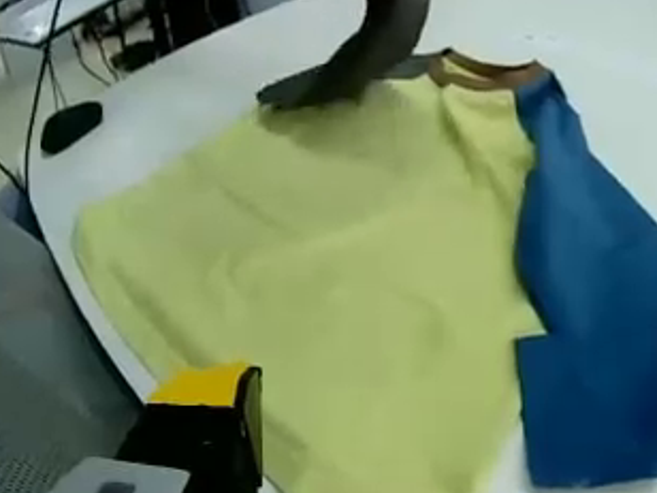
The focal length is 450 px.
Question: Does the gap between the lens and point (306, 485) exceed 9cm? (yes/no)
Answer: Yes

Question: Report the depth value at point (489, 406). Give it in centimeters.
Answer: 21cm

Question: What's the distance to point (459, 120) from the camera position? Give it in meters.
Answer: 0.37m

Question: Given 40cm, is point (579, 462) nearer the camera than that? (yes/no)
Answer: Yes

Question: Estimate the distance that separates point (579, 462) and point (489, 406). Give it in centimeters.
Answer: 5cm

